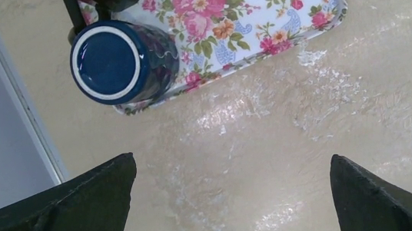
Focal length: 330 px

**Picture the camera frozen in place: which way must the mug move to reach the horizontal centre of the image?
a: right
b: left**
a: right

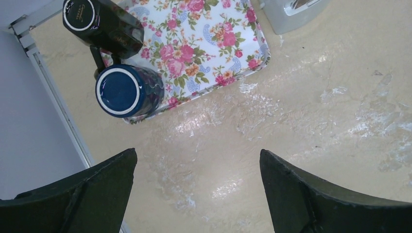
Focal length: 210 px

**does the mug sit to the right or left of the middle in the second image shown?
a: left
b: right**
a: left

